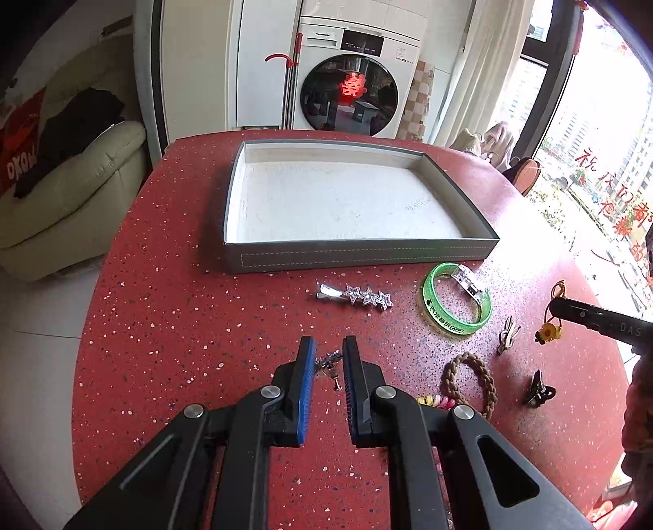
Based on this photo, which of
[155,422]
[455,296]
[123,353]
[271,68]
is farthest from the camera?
[271,68]

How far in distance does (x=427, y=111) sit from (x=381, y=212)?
132.1 cm

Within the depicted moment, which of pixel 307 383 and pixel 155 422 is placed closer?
pixel 307 383

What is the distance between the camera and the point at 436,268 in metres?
0.223

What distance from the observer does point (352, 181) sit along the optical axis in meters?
0.314

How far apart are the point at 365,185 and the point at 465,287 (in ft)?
0.593

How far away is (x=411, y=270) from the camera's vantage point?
0.236m

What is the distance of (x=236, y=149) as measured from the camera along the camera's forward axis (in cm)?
35.1

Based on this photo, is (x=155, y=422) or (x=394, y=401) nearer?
(x=394, y=401)

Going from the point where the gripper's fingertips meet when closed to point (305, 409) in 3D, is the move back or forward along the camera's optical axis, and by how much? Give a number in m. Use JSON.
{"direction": "back", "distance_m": 0.057}

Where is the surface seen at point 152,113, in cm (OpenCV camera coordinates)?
(-68.0, -63.6, 62.9)

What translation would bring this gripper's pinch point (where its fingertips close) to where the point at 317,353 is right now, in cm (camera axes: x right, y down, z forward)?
(-0.8, 1.9, 4.5)

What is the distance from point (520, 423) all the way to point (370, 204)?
0.932 feet

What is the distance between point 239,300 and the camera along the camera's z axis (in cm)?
19.1

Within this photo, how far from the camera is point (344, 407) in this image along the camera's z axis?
0.499 feet

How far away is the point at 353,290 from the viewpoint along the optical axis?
0.654ft

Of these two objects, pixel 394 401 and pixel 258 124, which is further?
pixel 258 124

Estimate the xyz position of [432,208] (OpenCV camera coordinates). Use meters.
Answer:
(0.136, -0.093, 0.305)

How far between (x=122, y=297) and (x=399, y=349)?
0.247m

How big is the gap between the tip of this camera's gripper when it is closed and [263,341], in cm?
6.5

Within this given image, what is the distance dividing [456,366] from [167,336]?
8.94 inches

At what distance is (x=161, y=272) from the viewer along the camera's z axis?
196mm

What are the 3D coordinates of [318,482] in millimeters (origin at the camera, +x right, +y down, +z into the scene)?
(-7, 126, 118)

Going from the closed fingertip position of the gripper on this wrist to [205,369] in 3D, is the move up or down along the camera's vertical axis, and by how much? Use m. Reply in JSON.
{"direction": "down", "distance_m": 0.029}

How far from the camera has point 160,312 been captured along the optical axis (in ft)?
0.565

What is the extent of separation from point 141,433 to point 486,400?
0.267 metres

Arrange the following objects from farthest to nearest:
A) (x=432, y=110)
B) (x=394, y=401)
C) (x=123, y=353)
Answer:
(x=432, y=110) → (x=123, y=353) → (x=394, y=401)
